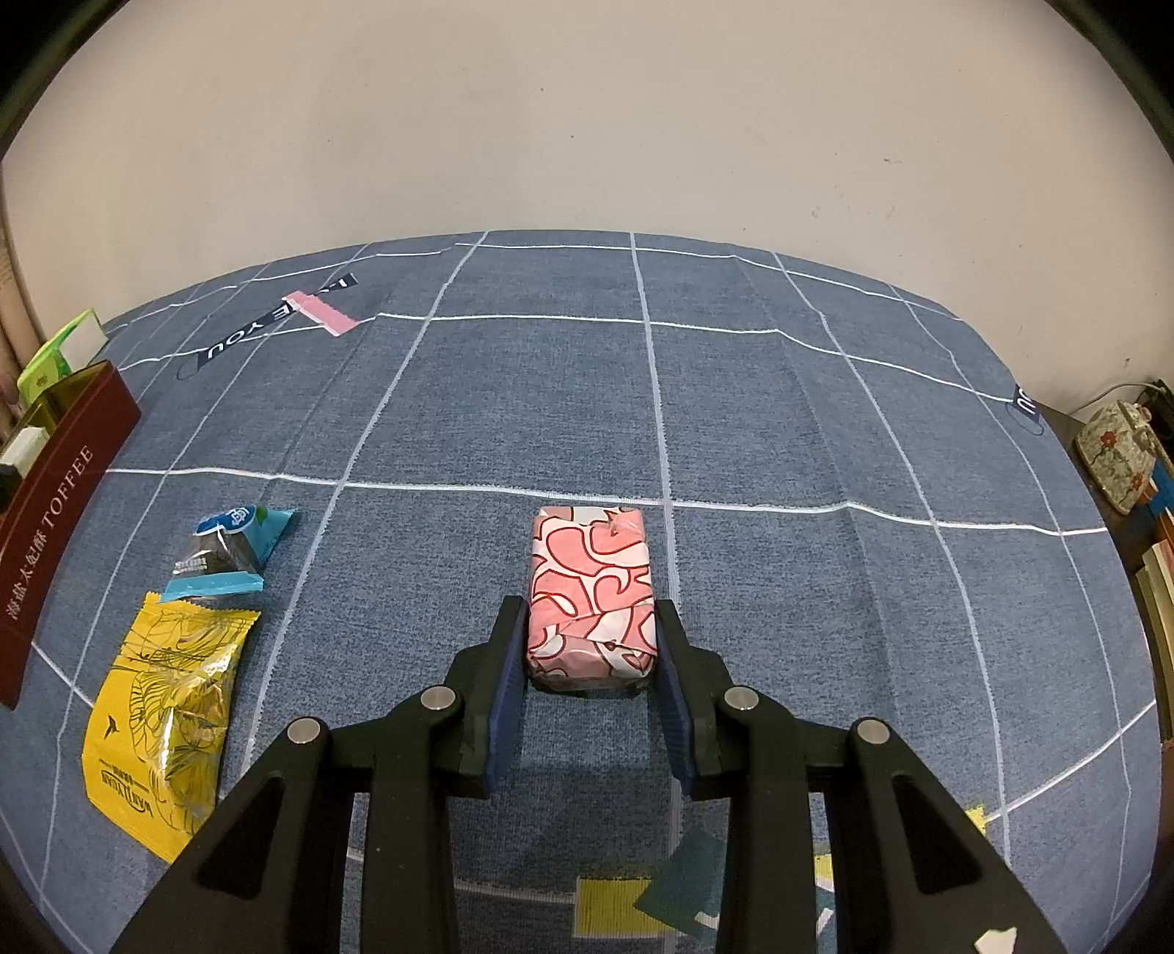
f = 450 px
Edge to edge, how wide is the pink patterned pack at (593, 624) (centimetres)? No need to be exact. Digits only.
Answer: 3
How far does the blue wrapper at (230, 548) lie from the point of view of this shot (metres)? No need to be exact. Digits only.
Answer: 0.12
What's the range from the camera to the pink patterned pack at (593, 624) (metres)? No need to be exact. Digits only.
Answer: 0.11
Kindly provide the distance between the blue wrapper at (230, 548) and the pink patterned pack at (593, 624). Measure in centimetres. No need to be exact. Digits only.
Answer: 12
